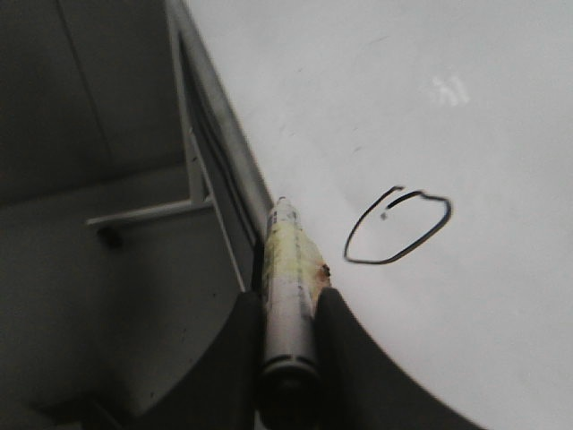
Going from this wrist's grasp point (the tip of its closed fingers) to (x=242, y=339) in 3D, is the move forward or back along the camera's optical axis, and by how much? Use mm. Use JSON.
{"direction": "back", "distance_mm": 30}

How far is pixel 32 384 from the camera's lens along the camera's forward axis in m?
1.043

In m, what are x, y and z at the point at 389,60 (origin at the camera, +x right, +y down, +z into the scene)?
(0.060, -0.088, 0.266)

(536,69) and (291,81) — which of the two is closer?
(536,69)

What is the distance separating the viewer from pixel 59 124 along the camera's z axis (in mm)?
1088

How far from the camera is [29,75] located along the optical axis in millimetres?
937

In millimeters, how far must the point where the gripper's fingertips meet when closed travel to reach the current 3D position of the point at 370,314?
139

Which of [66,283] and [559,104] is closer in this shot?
[559,104]

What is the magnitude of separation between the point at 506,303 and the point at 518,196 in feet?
0.161

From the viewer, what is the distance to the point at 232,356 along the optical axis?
0.082 meters

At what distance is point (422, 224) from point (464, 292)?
4.0cm

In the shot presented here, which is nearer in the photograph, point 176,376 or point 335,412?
point 335,412

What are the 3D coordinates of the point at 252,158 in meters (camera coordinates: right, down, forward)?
(-0.029, -0.037, 0.337)

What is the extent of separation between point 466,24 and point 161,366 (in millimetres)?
1076

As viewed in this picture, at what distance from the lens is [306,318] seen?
105 mm

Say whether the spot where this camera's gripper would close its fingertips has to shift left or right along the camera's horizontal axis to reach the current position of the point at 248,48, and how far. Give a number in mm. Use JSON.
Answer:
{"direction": "left", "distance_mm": 35}

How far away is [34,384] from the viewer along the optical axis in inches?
41.10

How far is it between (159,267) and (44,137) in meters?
0.443

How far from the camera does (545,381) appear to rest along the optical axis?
185 mm

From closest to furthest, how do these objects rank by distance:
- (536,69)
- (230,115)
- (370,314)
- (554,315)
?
(554,315) < (536,69) < (370,314) < (230,115)

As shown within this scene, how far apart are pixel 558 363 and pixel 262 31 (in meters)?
0.300

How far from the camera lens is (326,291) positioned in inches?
4.45

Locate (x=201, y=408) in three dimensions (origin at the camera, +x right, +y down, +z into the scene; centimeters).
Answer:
(-1.3, 3.0, 6.6)

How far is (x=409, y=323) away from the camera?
0.229 meters

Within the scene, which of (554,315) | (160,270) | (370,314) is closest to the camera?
(554,315)

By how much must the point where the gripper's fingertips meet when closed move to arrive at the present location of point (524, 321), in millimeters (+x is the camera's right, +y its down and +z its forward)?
(102, 19, 77)

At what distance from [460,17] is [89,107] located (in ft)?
3.319
